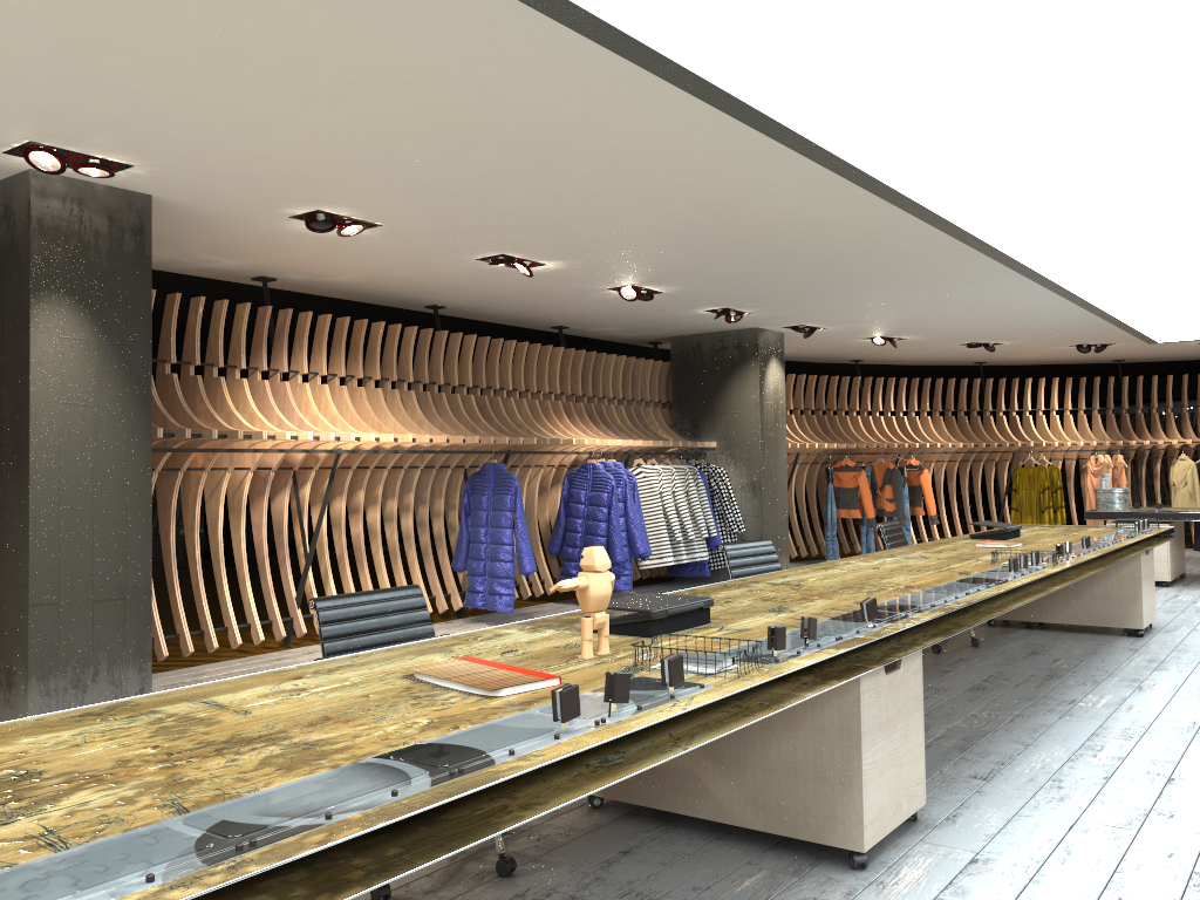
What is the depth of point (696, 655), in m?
2.623
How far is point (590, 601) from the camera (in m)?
2.783
